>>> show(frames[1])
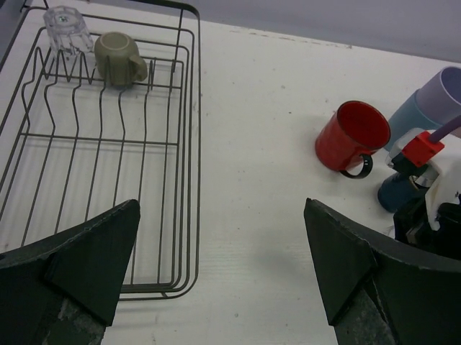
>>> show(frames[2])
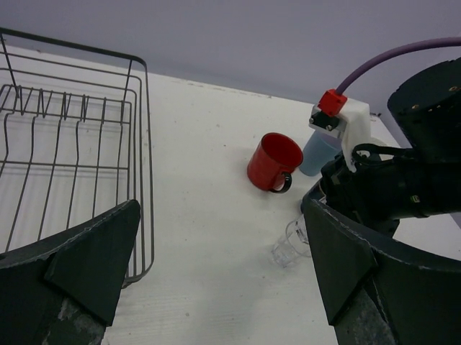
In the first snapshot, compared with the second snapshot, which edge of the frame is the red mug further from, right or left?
left
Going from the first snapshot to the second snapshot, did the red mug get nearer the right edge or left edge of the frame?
left edge
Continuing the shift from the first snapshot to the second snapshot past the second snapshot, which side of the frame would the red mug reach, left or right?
left
